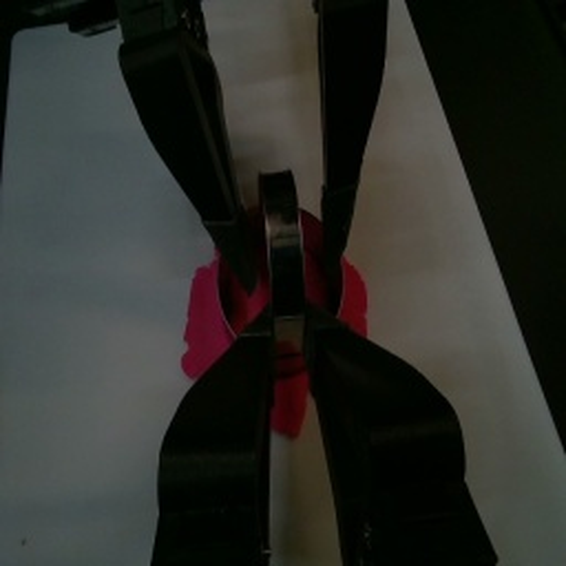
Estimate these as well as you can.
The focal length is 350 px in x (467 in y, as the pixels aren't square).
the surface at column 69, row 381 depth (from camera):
157 mm
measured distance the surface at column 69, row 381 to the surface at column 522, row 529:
214 mm
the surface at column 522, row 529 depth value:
157 mm
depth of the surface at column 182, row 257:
173 mm
